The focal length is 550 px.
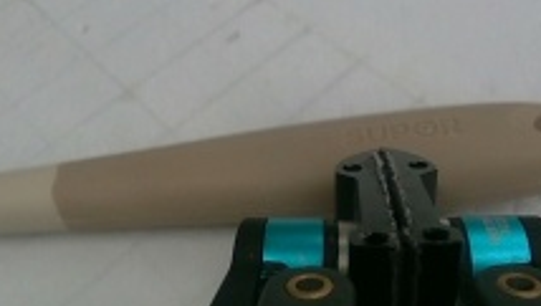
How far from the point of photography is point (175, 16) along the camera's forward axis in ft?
0.53

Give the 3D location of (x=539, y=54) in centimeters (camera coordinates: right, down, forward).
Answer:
(6.9, -2.5, 13.5)

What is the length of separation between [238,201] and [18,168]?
0.07m

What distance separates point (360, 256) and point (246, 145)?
1.46 inches

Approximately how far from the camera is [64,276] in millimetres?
119

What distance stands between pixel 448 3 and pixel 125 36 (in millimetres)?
91

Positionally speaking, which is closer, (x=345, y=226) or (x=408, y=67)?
(x=345, y=226)

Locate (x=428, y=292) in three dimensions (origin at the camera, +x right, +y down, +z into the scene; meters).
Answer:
(0.021, 0.018, 0.070)

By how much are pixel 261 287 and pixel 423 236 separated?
0.076 feet

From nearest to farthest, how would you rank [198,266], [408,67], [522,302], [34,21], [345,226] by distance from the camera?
[522,302]
[345,226]
[198,266]
[408,67]
[34,21]

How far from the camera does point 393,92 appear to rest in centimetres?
13.5

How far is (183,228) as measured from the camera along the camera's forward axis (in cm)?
12.2

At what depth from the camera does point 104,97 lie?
0.486ft

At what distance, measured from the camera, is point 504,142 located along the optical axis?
3.62 inches

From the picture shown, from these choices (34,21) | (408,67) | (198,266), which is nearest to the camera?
(198,266)

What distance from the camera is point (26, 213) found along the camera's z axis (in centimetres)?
12.2

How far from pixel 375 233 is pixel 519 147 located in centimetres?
3.6

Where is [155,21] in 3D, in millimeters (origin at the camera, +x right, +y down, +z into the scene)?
(-32, -37, 162)

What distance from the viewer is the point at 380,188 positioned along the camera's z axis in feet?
0.28

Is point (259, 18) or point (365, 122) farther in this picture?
point (259, 18)

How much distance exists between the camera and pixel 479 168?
0.09m

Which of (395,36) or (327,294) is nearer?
(327,294)

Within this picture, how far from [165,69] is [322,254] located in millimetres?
89
